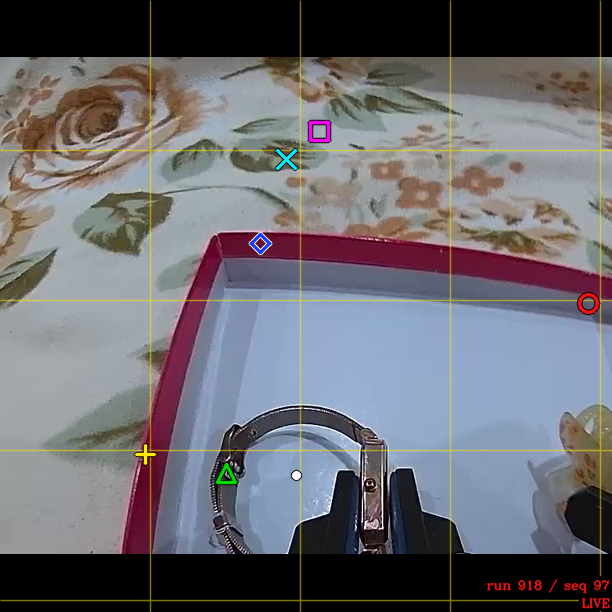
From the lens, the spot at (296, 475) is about 14.1 centimeters away.
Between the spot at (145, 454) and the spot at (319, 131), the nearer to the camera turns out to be the spot at (145, 454).
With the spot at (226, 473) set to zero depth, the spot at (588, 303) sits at 4.9 centimeters.
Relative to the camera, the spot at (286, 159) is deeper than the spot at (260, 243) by 10.5 centimeters.
